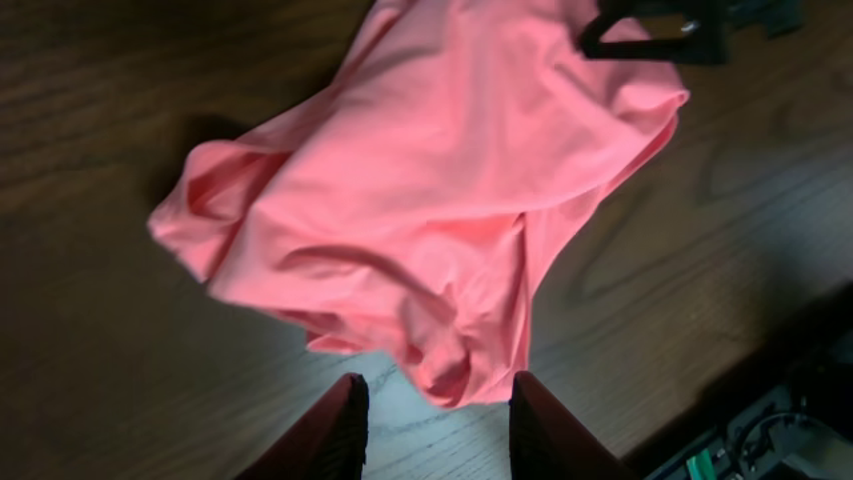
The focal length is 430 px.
State whether the pink cloth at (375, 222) appears left or right of the gripper.
Answer: left
Along the direction of approach, how far does the pink cloth lie ahead of the tips, in inches?
Answer: 6.4
